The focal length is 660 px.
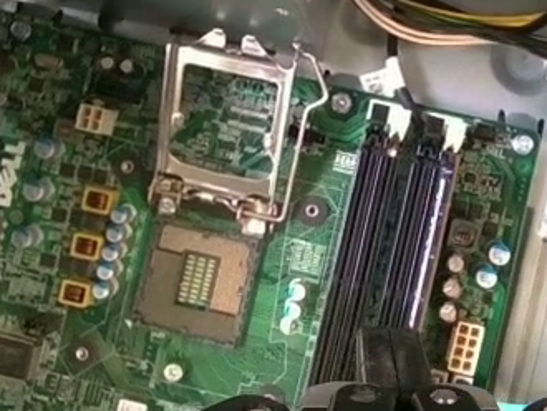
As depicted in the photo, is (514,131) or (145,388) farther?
(145,388)

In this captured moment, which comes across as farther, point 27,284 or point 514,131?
point 27,284

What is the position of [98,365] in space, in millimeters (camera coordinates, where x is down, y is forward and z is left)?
(62, 272, 68)

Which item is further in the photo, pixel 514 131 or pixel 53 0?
pixel 53 0

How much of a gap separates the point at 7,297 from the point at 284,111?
135mm

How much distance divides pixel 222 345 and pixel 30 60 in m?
0.137

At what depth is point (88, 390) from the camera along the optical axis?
0.273 metres

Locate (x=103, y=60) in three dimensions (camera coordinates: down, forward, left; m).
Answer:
(-0.056, 0.257, 0.065)

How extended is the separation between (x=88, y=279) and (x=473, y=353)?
151 millimetres

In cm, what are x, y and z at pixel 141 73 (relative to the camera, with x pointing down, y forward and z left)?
(-5.3, 26.5, 5.2)

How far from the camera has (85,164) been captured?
0.882 ft

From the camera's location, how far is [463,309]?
24.9 centimetres

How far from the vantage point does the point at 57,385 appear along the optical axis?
274 mm

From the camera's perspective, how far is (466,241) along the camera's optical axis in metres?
0.243

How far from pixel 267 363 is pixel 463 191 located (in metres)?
0.102

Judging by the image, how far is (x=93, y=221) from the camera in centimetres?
26.8

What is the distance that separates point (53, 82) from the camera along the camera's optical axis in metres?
0.269

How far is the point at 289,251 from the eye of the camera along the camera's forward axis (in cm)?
26.0

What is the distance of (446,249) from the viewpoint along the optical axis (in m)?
0.245

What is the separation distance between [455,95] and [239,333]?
128mm

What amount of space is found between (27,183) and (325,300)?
12.7cm
